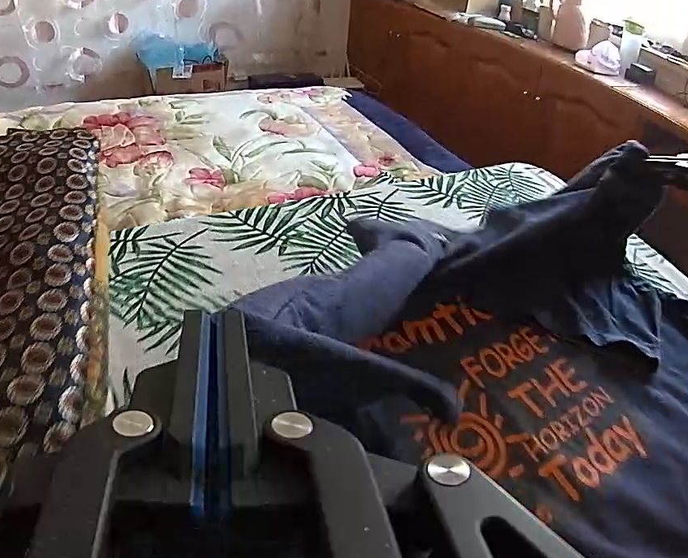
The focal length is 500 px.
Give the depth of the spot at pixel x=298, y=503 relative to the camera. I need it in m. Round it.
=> 0.07 m
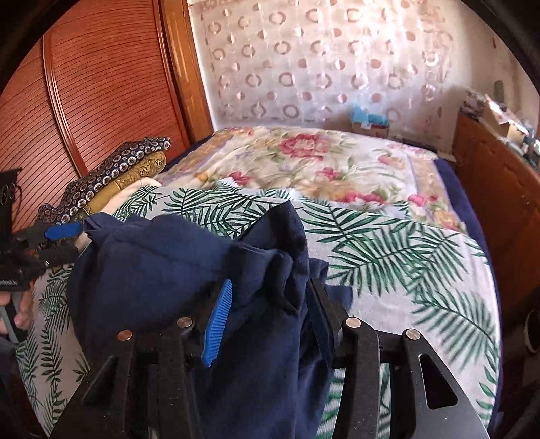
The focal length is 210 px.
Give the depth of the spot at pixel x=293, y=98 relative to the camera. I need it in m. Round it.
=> 1.55 m
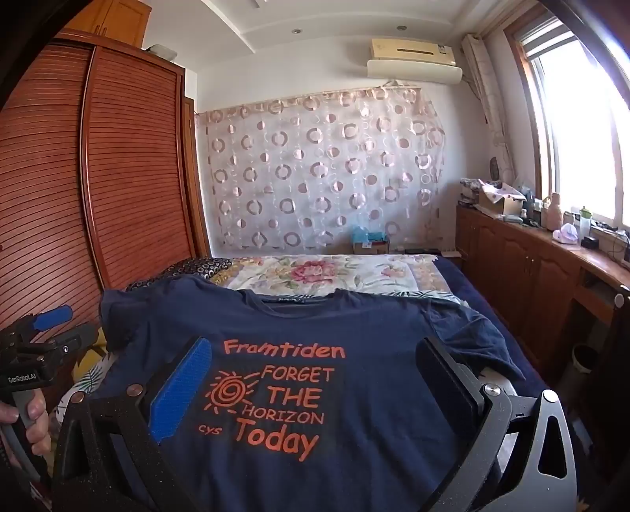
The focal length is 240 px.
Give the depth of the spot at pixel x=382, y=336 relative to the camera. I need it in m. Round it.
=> 0.35 m
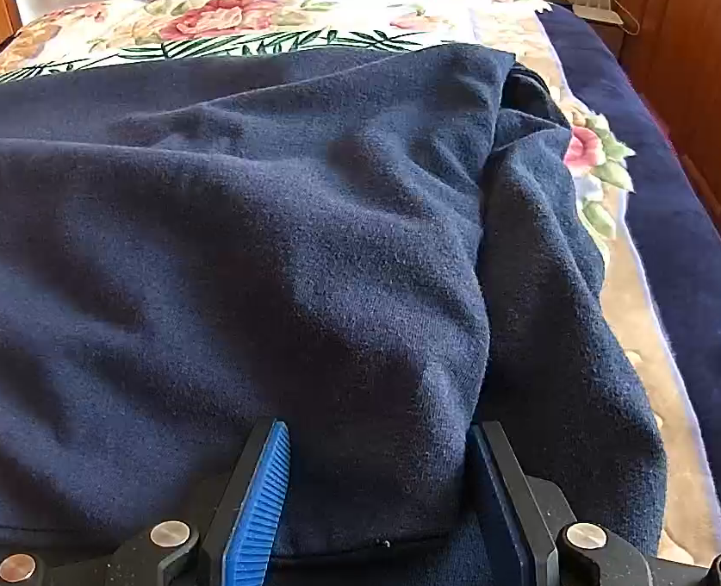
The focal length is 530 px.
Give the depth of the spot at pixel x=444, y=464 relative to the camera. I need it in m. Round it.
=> 0.11 m
